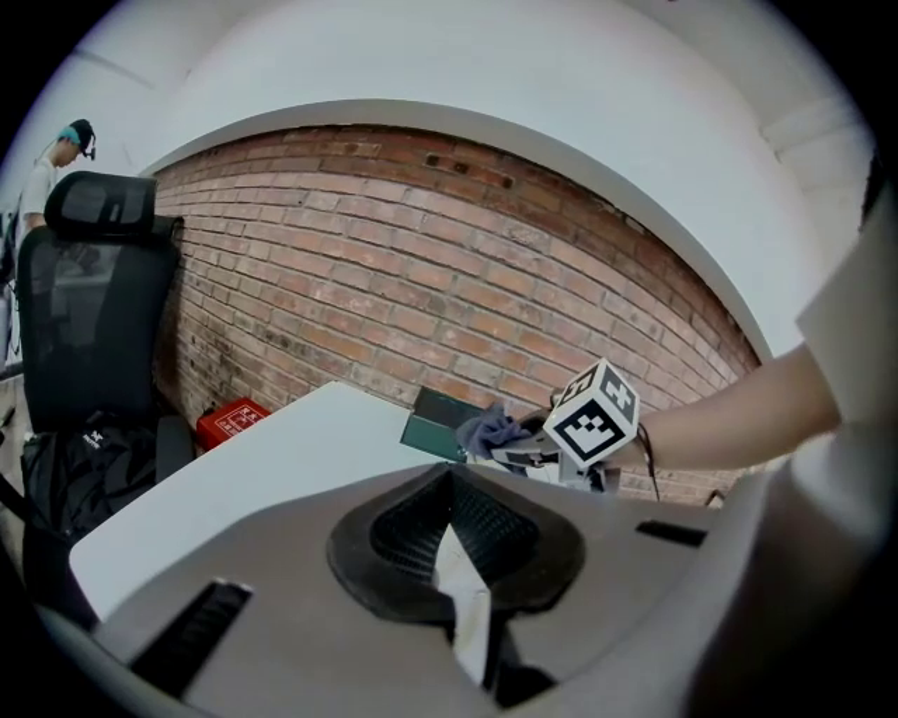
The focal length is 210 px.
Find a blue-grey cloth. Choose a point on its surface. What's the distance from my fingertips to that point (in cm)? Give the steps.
Where the fingertips would meet: pixel (464, 456), depth ≈ 11.0 cm
Blue-grey cloth: pixel (491, 429), depth ≈ 28.6 cm
Ahead = object depth − fingertip depth = 28.6 − 11.0 = 17.6 cm
Right of the fingertips ≈ 5.1 cm
Down from the fingertips ≈ 4.6 cm
Straight-line distance = √(ahead² + right² + down²) = √(17.6² + 5.1² + 4.6²) = 18.9 cm
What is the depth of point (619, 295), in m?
0.461
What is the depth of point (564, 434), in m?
0.190
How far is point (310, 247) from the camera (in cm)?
47.7
